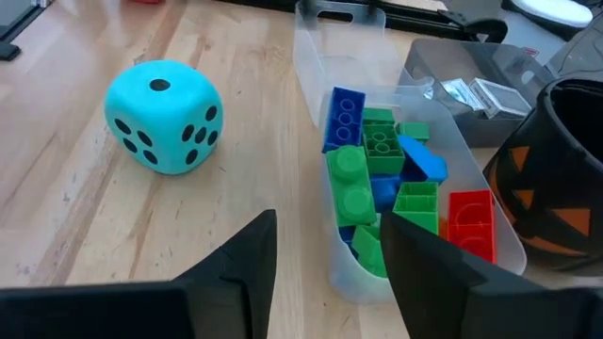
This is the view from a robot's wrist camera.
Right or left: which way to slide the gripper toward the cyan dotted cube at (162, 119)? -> left
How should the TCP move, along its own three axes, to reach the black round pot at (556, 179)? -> right by 196 millimeters, down by 36 millimeters and forward by 133 millimeters
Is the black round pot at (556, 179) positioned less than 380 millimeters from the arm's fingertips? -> yes
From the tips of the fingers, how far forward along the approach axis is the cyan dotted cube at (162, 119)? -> around 156 millimeters
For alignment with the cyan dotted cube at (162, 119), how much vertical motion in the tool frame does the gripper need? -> up by 9 millimeters
